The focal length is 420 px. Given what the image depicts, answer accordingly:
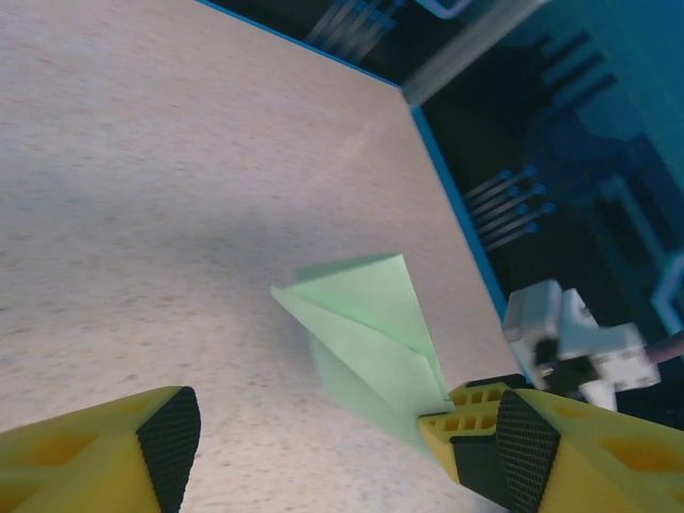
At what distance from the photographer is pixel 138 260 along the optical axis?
1.096 feet

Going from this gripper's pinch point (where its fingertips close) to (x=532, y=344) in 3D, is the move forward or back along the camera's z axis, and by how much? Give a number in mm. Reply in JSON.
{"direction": "forward", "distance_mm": 94}

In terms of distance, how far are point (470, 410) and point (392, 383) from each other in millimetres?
49

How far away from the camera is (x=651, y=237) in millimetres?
612

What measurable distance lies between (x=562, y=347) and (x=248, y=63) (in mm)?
510

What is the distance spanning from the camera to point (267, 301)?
0.400 m

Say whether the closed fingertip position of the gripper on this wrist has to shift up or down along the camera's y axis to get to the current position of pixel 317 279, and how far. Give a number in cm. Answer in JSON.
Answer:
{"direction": "up", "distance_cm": 2.0}

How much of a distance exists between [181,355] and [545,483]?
302 millimetres

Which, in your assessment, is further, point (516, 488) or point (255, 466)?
point (255, 466)

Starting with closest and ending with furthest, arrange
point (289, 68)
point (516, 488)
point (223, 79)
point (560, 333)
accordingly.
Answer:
point (516, 488), point (560, 333), point (223, 79), point (289, 68)

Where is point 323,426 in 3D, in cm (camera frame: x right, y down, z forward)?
(-1.7, 15.8, 38.2)

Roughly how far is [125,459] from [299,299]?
184 mm

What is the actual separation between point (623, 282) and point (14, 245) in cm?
75.2

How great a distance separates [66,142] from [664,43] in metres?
0.770

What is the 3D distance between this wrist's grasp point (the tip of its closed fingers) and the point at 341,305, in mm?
155

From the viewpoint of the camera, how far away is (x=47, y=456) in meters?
0.068

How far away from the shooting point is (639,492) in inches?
2.11

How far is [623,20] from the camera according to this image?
0.632m

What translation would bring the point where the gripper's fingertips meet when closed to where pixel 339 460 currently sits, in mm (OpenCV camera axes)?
(-4, 152, 285)

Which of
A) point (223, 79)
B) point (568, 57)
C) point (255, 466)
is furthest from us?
point (568, 57)

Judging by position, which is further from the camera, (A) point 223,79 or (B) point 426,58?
(B) point 426,58

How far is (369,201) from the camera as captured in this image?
23.26 inches

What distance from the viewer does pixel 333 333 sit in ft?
0.832

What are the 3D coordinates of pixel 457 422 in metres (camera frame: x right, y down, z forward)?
(0.070, 0.101, 0.250)

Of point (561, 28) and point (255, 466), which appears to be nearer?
point (255, 466)

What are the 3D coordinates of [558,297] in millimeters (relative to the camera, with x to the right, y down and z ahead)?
(106, 20, 202)

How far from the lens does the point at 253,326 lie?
0.379 m
